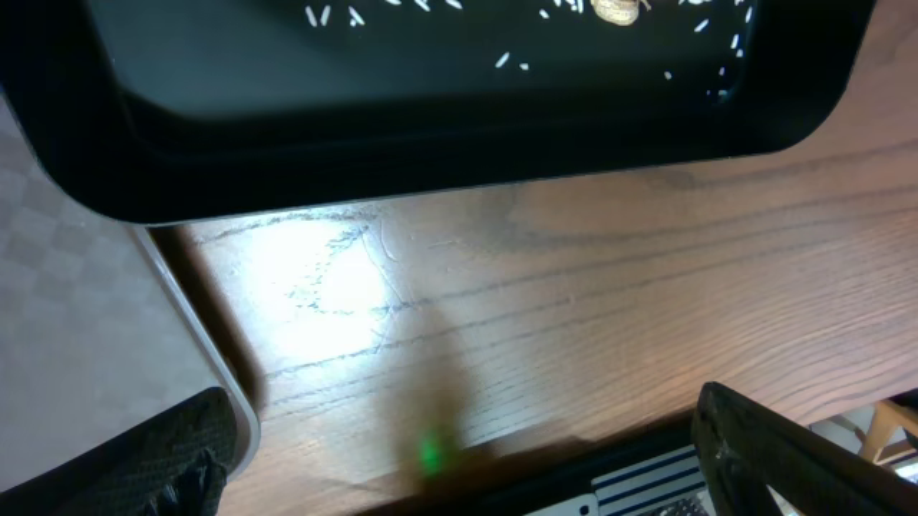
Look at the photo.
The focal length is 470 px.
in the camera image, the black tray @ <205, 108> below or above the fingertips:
above
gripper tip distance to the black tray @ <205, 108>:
148mm
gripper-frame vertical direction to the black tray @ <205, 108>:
up
